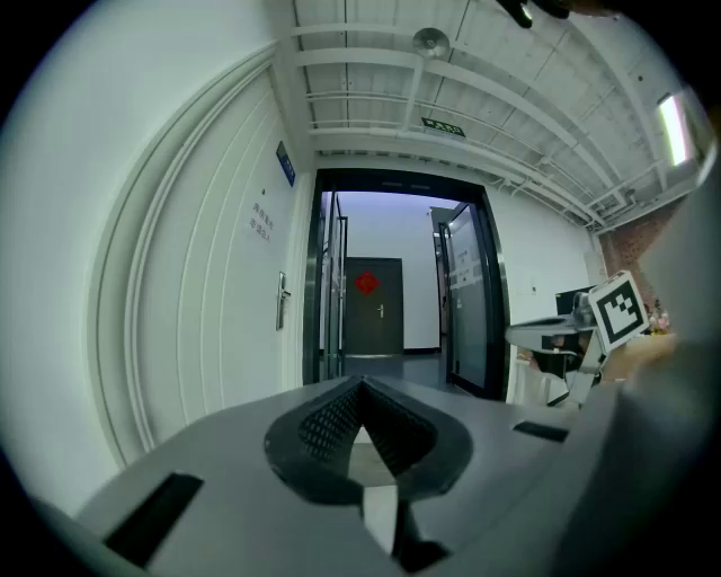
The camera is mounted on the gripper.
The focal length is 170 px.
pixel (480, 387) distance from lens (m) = 1.46
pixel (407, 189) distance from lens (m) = 1.78
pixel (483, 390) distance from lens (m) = 1.40
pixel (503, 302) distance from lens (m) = 1.39
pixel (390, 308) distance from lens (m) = 4.15
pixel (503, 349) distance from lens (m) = 1.33
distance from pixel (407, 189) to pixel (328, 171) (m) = 0.92
